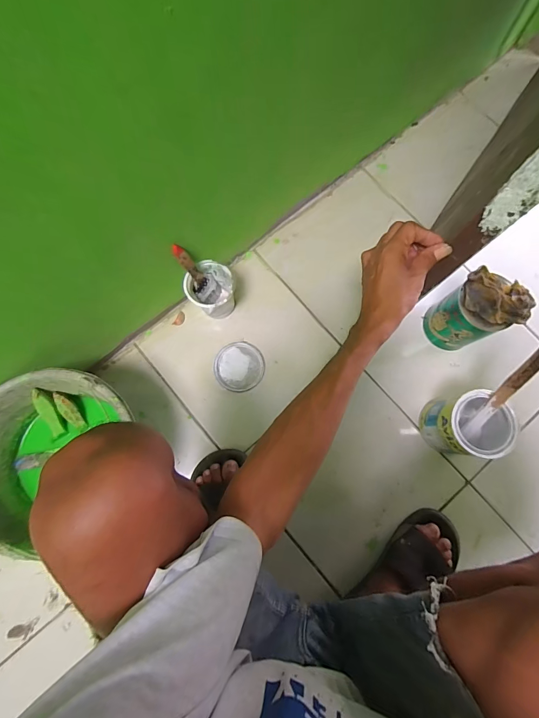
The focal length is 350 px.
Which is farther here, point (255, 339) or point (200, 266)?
point (255, 339)

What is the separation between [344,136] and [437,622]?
2.744 ft

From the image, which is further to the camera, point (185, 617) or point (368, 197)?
point (368, 197)

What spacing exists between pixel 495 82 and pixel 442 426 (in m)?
0.812

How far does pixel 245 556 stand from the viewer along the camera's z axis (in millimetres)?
285

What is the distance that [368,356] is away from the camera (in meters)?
0.381

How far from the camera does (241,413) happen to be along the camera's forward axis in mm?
669

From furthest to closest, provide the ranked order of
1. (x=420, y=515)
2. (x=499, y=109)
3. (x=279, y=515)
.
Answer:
(x=499, y=109) → (x=420, y=515) → (x=279, y=515)

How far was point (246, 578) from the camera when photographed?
0.281 m

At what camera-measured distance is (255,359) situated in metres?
0.681

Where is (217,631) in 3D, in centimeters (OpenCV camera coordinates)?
(-3.6, 18.9, 24.4)

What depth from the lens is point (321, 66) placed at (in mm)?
653

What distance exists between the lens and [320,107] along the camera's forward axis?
689mm

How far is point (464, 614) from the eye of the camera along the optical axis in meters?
0.309

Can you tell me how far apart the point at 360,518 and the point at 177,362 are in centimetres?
45.0

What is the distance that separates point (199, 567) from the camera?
0.261 metres

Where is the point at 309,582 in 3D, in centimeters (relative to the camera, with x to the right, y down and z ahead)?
(6.4, 36.0, 56.7)

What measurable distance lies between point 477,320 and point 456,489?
1.018 feet

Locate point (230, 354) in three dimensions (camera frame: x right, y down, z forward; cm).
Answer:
(-7.7, -1.0, 68.3)

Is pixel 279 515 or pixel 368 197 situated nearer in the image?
pixel 279 515

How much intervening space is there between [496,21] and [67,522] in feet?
3.700

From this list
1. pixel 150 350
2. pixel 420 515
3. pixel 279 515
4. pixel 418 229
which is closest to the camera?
pixel 279 515

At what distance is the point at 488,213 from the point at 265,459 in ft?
1.040
